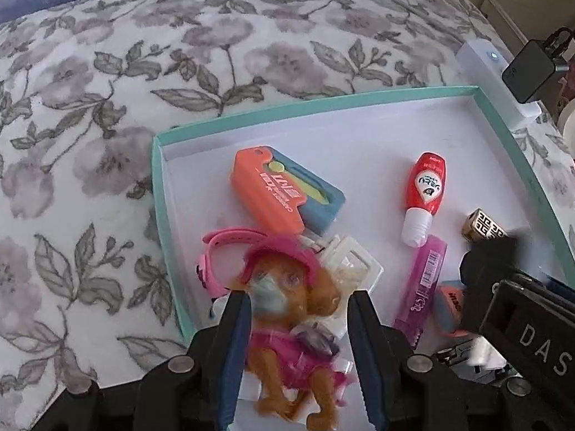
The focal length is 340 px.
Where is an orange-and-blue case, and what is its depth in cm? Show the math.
Location: (280, 189)
Opposite edges: (233, 167), (329, 226)
Span in pixels = √((329 - 233)² + (226 - 167)²) = 113 px
Physical span ≈ 6.9 cm
Depth = focal length × physical span / span in pixels = 340 × 6.9 / 113 = 20.8 cm
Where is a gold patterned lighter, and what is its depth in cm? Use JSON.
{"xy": [484, 224], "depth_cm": 23.3}
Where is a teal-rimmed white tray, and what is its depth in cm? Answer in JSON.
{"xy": [165, 186], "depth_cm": 21.5}
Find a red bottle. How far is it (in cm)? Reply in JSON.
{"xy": [424, 186], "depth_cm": 23.3}
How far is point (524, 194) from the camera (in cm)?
26.4
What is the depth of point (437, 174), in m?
0.239
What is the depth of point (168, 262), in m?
0.178
